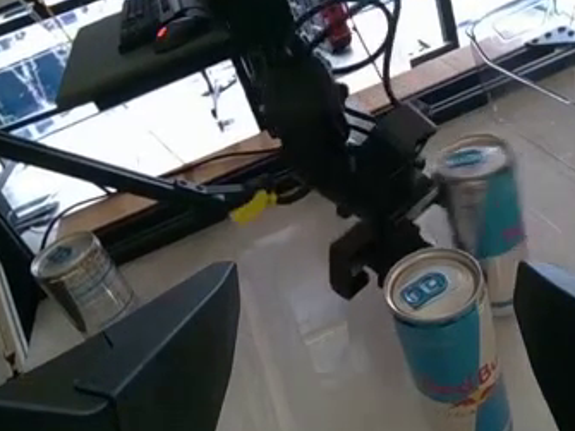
Moving sideways at a steady speed, the blue can at 436,299 would exit the picture quickest by heading which way, left or right?
a) left b) right
b
Sliding the camera sideways to centre the silver soda can at 476,163, which way should it move, right or left?
a) right b) left
a
To push the silver soda can at 476,163 away from the gripper, which side of it should your hand go on, left or right, as seen from the camera?
a) left b) right
a
Which side of the image, left or right, is farther from the blue can at 436,299?
a) right b) left
b
Pulling a blind down over this picture from the top, which disappears first: the blue can at 436,299 or the silver soda can at 476,163?
a) the blue can b) the silver soda can
b
